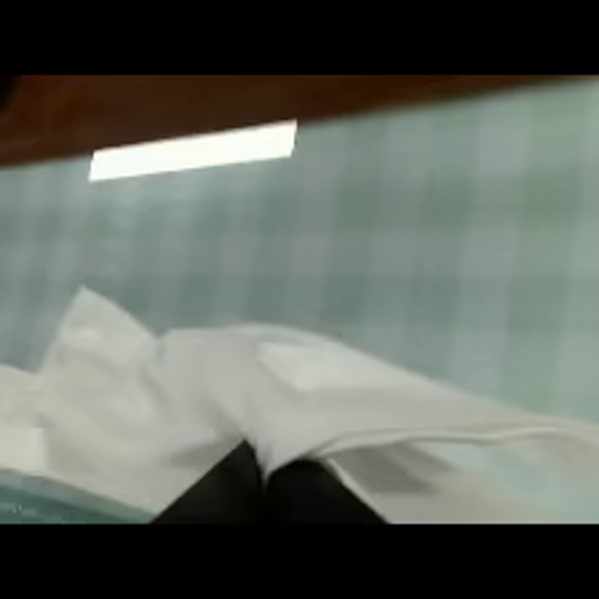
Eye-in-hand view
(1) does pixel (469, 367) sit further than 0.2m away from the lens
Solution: yes
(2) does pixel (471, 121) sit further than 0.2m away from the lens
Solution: yes
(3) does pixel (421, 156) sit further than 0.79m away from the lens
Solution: no
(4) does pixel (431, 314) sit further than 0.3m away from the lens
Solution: yes
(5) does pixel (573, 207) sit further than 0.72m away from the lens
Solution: no
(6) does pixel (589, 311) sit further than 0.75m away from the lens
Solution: no
